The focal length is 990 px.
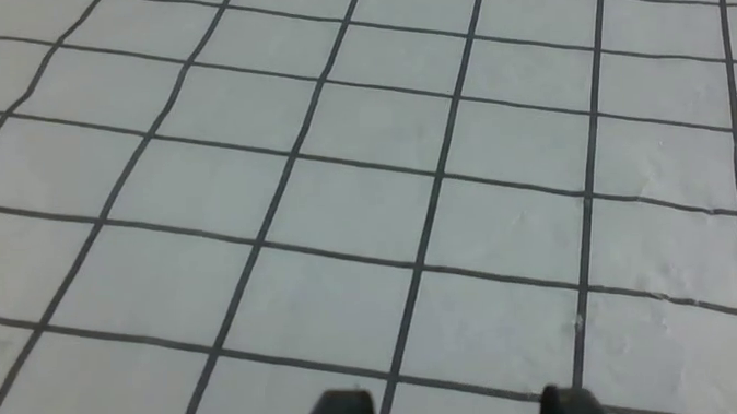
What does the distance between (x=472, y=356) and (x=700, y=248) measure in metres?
0.080

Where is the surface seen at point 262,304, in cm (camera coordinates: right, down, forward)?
(-2.8, 2.6, 26.5)

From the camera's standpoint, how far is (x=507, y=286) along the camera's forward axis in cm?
27.1

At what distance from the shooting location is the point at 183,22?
36.2cm

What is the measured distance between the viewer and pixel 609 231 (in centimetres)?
28.7

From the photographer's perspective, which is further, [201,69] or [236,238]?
[201,69]

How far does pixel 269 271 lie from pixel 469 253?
0.056 m

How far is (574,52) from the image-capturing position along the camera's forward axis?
0.353 meters

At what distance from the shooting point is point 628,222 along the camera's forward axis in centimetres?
29.0

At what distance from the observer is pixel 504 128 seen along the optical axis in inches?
12.63

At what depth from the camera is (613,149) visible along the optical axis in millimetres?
314

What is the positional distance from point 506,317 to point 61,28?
198 millimetres

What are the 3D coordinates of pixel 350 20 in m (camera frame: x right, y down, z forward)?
(-0.007, -0.069, 0.367)

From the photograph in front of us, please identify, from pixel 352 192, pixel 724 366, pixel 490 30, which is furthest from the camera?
pixel 490 30

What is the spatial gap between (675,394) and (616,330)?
2.3 centimetres

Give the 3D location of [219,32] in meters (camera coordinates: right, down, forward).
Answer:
(-0.054, -0.063, 0.359)

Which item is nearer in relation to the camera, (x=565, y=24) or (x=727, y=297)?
(x=727, y=297)

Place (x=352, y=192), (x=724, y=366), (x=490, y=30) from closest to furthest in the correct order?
(x=724, y=366), (x=352, y=192), (x=490, y=30)

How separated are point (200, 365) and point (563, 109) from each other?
152 mm

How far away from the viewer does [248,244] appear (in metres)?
0.281

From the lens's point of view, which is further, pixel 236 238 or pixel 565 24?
pixel 565 24

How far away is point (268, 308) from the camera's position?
0.866 ft

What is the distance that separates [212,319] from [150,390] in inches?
1.01
